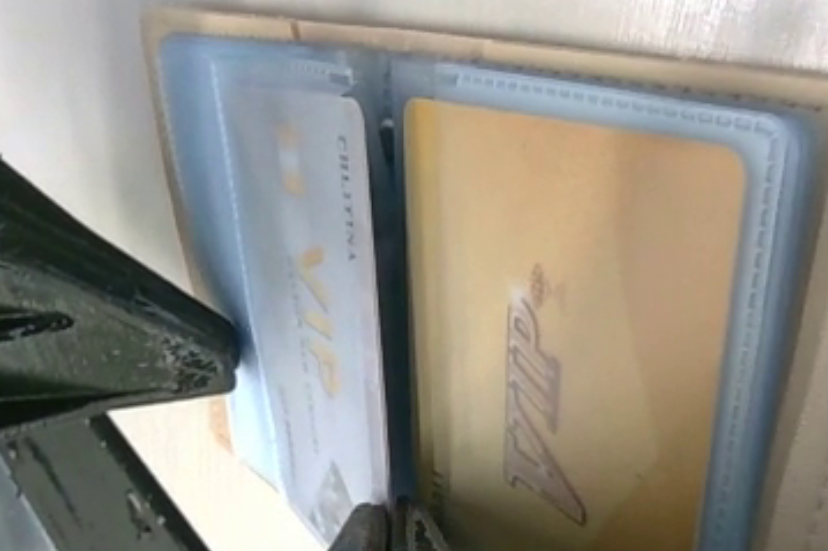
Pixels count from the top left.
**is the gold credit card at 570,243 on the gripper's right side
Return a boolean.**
true

